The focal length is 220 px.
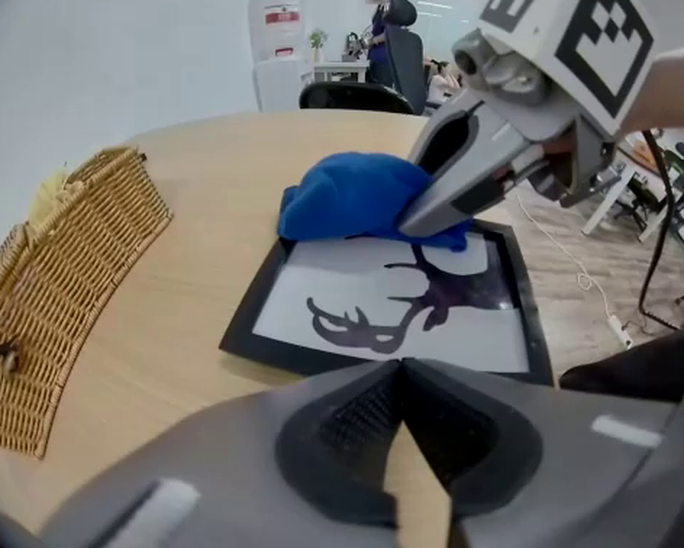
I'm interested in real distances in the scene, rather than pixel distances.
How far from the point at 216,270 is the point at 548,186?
0.858 feet

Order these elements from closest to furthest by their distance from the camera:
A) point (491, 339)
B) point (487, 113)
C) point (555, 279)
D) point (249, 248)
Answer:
1. point (487, 113)
2. point (491, 339)
3. point (249, 248)
4. point (555, 279)

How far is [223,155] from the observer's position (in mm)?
314

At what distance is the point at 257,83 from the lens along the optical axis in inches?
41.09

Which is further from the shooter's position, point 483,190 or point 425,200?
point 425,200

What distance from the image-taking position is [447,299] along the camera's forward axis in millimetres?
136

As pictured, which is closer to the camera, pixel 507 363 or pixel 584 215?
pixel 507 363

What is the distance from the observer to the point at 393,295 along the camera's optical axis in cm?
14.3

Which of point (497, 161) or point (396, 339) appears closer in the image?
point (497, 161)

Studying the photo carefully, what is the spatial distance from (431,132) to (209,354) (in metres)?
0.22

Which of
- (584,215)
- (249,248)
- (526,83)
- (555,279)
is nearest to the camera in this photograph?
(526,83)

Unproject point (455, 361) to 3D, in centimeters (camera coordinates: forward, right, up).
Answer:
(11.1, 6.4, -5.3)

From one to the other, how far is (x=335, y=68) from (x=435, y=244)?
214.8cm

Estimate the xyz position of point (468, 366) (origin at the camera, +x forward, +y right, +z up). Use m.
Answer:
(0.108, 0.071, -0.056)

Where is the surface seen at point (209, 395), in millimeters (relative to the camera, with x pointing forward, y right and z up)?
(123, -84, -74)

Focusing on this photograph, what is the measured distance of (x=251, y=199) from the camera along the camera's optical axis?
233 mm

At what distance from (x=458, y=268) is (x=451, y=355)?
2.68 inches

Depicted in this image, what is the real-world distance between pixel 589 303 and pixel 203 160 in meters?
1.75

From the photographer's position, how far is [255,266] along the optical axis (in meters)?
0.18

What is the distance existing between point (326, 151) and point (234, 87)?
118.0cm

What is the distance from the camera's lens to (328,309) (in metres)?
0.14

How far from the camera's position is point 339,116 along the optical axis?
1.285 ft

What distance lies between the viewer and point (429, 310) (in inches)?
5.23
